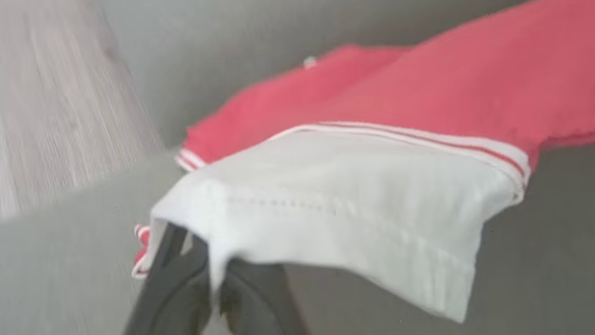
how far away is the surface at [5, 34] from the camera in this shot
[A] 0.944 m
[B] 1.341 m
[A] 0.944 m
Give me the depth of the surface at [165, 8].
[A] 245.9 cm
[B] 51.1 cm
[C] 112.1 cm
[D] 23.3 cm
[B] 51.1 cm
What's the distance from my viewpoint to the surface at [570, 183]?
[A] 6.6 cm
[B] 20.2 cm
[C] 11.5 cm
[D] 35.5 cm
[D] 35.5 cm
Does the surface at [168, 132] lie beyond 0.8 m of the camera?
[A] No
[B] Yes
[A] No
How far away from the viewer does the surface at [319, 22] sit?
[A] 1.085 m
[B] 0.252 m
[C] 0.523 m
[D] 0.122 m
[C] 0.523 m
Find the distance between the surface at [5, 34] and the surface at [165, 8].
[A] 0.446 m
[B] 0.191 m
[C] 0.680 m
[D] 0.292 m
[C] 0.680 m
